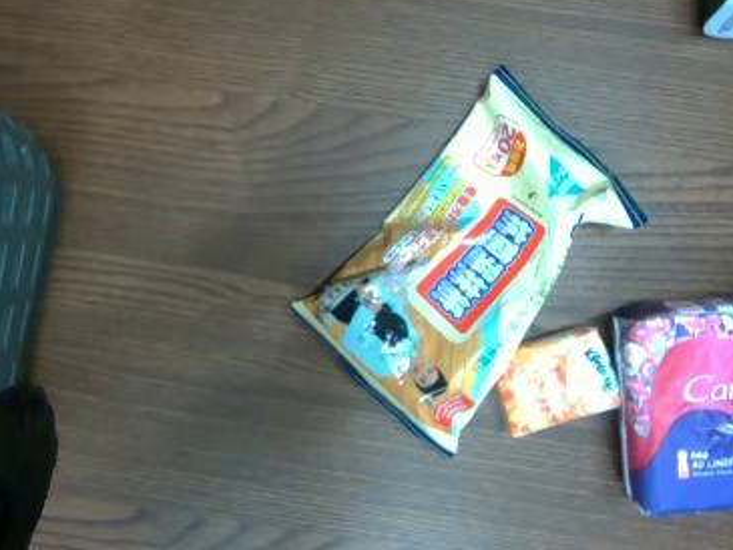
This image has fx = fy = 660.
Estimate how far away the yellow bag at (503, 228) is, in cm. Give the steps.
True size ≈ 20.4 cm
Opposite edges: (366, 387), (577, 143)
Size in pixels = sqrt((577 - 366)^2 + (387 - 143)^2) = 323 px
Distance from the camera = focal length * true size / size in pixels = 660 * 20.4 / 323 = 41.7 cm
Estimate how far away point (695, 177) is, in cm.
45.7
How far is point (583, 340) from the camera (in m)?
0.417
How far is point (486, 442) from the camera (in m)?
0.438
